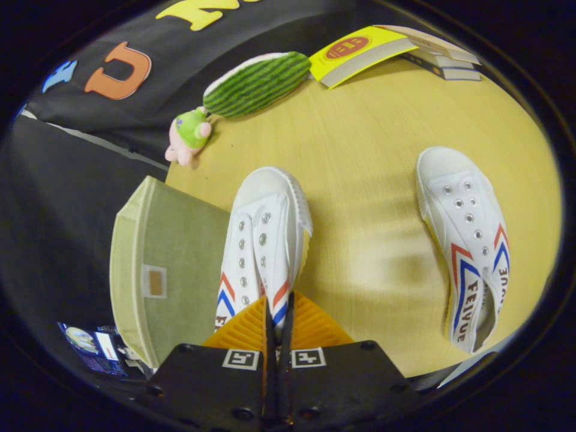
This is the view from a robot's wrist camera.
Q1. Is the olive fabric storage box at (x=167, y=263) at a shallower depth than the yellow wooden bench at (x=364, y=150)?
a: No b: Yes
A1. b

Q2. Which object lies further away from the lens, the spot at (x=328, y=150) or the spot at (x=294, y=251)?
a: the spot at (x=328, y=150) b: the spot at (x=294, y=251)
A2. a

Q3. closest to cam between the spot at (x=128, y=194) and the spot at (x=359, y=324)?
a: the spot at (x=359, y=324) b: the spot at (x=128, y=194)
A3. a

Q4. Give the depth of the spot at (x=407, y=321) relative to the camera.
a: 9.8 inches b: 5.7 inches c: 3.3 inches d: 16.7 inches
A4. b

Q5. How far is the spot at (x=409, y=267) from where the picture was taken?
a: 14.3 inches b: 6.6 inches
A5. b

